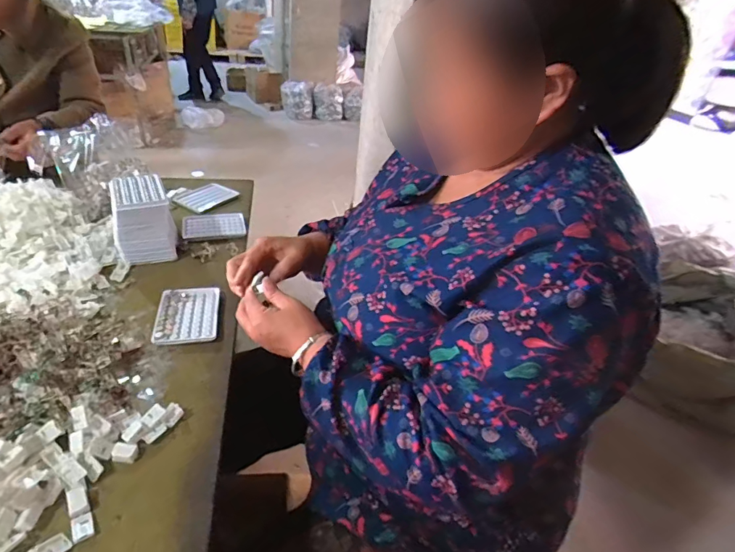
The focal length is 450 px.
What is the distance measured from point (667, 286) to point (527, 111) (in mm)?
2176

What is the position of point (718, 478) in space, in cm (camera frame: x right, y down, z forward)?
(123.0, 71.1, 166.9)

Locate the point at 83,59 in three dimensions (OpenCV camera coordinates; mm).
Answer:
(-773, -588, 1177)

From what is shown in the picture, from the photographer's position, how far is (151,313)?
2.391ft

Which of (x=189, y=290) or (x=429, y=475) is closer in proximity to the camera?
(x=429, y=475)

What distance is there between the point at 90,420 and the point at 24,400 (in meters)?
0.076

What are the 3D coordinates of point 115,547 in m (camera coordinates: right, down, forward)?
(-0.253, 0.272, 0.437)

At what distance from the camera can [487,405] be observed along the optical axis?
17.58 inches

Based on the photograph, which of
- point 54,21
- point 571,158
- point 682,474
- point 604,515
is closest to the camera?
point 571,158

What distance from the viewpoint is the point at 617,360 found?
1.583 ft

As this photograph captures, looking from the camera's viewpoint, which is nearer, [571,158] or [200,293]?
[571,158]

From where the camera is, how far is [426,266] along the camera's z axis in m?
0.526

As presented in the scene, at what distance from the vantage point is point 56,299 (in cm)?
66.3

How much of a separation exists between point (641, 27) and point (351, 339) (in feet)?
1.456

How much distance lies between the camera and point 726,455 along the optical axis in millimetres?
1732

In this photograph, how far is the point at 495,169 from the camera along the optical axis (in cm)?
58.0

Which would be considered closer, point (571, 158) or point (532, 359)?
point (532, 359)

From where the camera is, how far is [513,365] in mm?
435

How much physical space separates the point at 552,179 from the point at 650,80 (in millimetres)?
141

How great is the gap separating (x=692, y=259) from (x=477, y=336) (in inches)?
97.51

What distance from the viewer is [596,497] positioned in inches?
54.38

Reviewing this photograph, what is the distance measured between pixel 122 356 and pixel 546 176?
24.08 inches

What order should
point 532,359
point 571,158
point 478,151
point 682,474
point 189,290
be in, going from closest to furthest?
point 532,359 → point 571,158 → point 478,151 → point 189,290 → point 682,474
